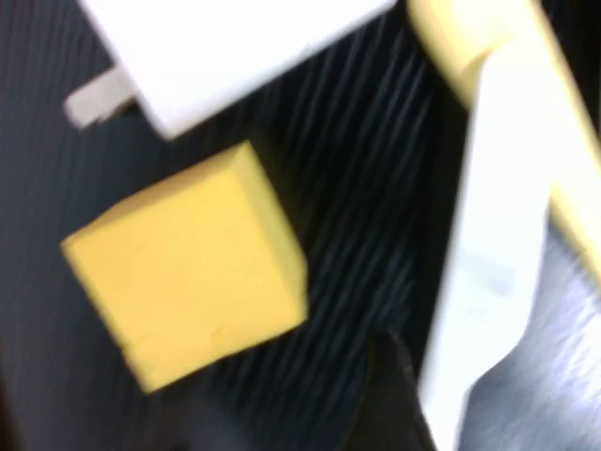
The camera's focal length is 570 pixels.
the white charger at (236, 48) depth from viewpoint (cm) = 11.4
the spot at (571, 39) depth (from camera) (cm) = 13.7
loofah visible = No
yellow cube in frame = Yes
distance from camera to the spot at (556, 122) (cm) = 13.1
